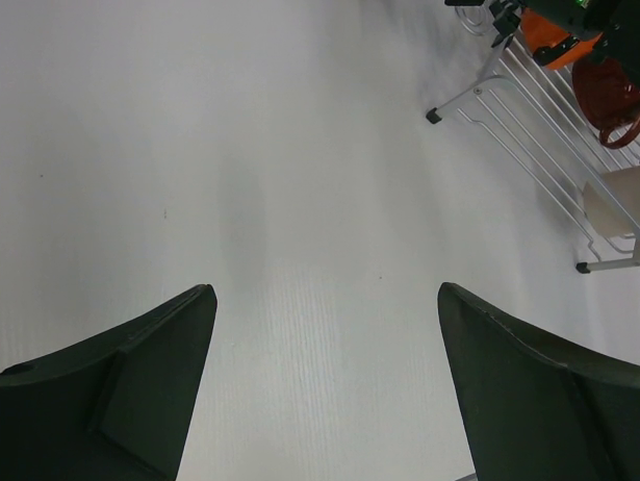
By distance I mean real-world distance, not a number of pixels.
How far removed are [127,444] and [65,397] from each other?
2.7cm

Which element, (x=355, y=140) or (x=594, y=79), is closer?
(x=355, y=140)

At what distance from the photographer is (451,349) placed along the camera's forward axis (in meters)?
0.133

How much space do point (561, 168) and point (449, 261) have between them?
0.245m

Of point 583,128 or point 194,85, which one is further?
point 583,128

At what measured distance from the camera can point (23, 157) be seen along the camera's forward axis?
0.924 feet

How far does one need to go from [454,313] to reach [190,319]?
83 mm

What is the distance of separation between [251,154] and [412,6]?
0.274 metres

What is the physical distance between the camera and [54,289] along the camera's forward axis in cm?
28.1

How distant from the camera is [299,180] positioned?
37.1 centimetres

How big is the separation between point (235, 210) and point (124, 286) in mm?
104

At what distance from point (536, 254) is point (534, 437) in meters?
0.479

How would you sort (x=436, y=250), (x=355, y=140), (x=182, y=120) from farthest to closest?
(x=436, y=250), (x=355, y=140), (x=182, y=120)

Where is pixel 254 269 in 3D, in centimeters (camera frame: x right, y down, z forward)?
(-5.5, 2.4, 34.4)

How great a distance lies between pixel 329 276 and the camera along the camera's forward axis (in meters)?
0.373

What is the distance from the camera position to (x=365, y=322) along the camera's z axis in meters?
0.384

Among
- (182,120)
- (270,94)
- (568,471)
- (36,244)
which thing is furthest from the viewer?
(270,94)

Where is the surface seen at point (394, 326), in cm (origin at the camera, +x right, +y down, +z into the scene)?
(7.3, 8.4, 39.8)

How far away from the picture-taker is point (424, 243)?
0.425 metres

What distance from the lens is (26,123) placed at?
0.935 feet

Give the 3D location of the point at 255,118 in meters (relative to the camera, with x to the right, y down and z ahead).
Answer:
(-0.057, -0.108, 0.360)

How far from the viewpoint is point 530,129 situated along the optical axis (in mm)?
520

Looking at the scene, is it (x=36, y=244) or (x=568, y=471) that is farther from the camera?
(x=36, y=244)
